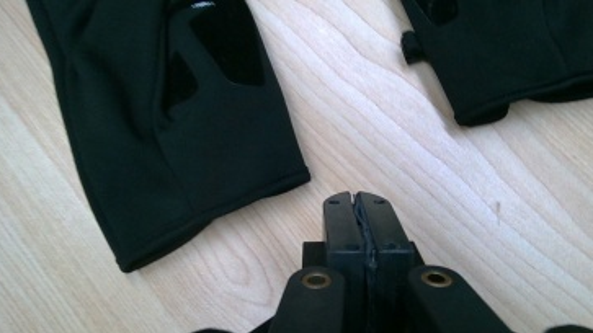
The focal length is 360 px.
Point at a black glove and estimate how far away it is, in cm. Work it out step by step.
Pixel: (185, 146)
Edges: (70, 138), (271, 70)
Size in the image = sqrt((271 - 70)^2 + (138 - 70)^2) = 212 px
Real size ≈ 9.4 cm
Depth = focal length * real size / size in the image = 360 * 9.4 / 212 = 16.0 cm
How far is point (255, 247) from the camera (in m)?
0.16
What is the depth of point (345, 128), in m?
0.17
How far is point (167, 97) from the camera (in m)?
0.16
